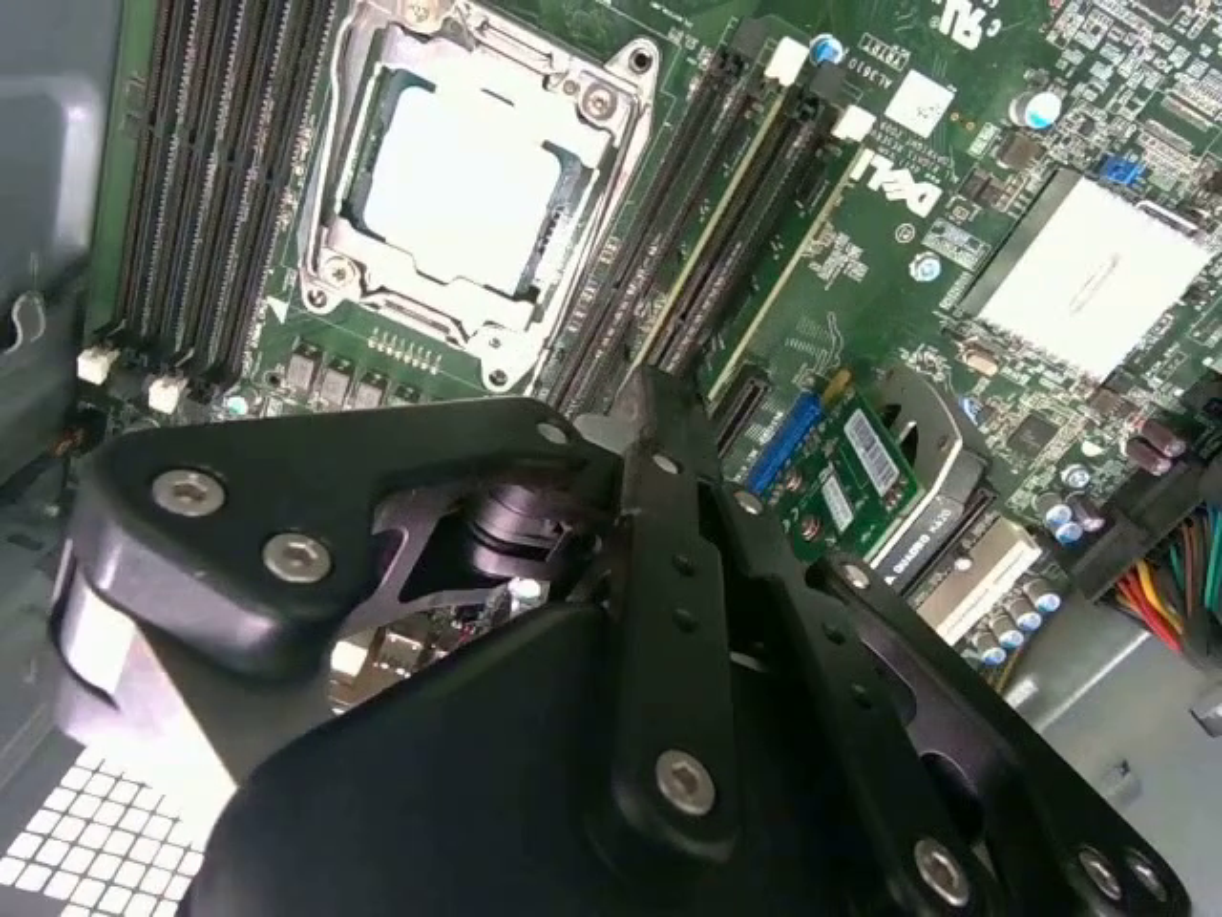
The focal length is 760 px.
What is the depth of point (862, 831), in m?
0.068
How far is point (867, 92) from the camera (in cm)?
18.6
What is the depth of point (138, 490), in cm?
6.9
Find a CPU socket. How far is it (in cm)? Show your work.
Location: (482, 148)
Edges: (315, 162), (607, 223)
Size in pixels = sqrt((607 - 315)**2 + (223 - 162)**2) = 298 px
True size ~ 7.7 cm
Distance from the camera = focal length * true size / size in pixels = 760 * 7.7 / 298 = 19.6 cm
